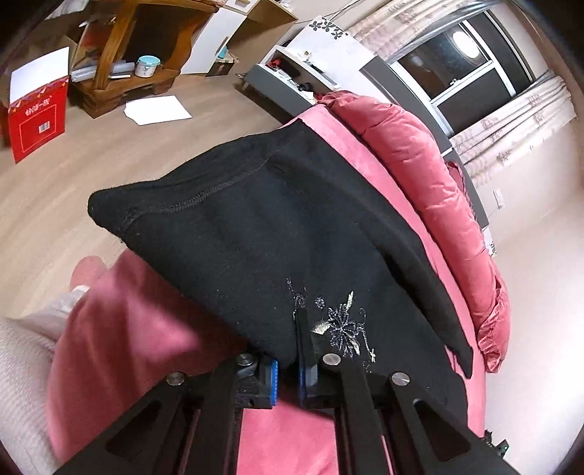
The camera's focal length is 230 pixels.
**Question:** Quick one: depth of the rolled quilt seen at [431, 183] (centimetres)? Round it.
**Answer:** 57

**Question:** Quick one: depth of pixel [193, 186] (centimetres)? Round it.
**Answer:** 13

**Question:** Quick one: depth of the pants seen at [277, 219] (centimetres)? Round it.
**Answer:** 17

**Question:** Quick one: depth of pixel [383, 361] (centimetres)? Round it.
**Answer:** 18

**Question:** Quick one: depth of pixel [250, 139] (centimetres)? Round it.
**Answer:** 20

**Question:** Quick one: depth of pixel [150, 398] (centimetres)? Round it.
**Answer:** 5

